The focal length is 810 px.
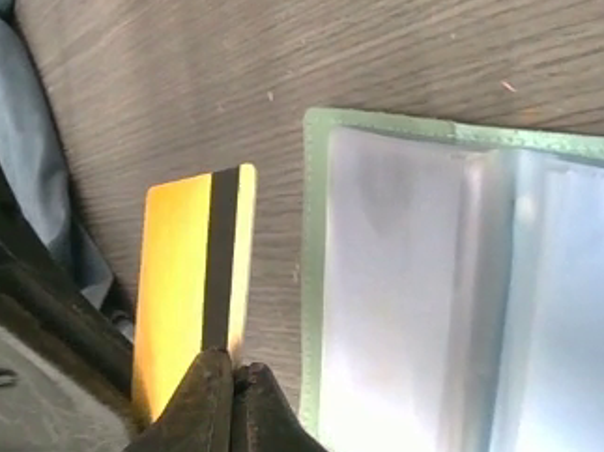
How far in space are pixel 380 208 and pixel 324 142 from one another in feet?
0.143

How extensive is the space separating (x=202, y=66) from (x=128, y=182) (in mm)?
93

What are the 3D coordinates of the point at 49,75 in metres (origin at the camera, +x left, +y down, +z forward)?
(0.143, -0.085, 0.456)

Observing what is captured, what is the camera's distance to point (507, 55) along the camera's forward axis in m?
0.182

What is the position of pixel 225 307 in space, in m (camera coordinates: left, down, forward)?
(0.014, 0.015, 0.143)

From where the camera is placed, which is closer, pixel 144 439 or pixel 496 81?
pixel 144 439

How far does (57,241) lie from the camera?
0.420 meters

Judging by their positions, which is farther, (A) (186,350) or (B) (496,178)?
(B) (496,178)

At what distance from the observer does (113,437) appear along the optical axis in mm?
173

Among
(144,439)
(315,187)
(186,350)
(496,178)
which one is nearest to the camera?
(144,439)

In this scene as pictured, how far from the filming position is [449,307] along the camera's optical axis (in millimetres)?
186

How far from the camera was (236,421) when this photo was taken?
0.360ft

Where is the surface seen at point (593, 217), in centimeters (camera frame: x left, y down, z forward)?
(-5.5, -0.1, 15.6)

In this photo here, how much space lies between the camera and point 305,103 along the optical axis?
0.812 feet

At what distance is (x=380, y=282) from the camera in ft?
0.680

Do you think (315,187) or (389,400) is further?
(315,187)

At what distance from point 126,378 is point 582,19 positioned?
0.398 ft

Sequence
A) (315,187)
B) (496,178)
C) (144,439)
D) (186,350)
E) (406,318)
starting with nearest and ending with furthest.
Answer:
(144,439), (186,350), (496,178), (406,318), (315,187)

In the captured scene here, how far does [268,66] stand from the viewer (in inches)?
10.37

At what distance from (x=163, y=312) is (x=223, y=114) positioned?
14.7 cm

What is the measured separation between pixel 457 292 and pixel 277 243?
3.76 inches

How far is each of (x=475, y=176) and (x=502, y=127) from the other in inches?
0.58

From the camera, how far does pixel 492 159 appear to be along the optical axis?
175 millimetres
